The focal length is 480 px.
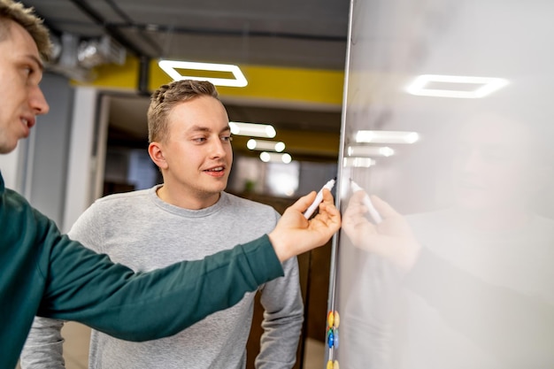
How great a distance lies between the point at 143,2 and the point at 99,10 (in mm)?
579

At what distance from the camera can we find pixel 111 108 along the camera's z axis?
7703 millimetres

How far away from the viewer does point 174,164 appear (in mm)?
1265

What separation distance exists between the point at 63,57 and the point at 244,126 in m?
2.75

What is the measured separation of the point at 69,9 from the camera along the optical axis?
453cm

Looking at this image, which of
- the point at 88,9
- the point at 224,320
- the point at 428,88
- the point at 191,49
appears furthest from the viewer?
the point at 191,49

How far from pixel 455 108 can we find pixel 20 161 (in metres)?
5.86

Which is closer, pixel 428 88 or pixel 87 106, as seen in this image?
pixel 428 88

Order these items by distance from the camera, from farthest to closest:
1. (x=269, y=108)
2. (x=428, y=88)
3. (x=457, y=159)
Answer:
(x=269, y=108)
(x=428, y=88)
(x=457, y=159)

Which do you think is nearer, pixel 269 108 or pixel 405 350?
pixel 405 350

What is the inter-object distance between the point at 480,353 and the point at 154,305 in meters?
0.59

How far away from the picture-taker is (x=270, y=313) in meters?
1.39

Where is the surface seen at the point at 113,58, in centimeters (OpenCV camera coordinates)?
(-175, -135, 517)

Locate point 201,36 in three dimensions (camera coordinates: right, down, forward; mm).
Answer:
(-785, -1533, 4996)

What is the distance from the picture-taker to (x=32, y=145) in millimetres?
5574

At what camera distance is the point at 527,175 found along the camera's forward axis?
29cm

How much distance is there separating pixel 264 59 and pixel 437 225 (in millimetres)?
5530

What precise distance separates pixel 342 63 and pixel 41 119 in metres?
3.54

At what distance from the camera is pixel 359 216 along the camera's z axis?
0.76 m

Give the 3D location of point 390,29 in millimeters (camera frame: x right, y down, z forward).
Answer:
(147, -200, 622)

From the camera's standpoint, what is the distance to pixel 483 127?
0.32m

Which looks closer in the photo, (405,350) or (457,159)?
(457,159)

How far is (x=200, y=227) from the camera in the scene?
1.27m
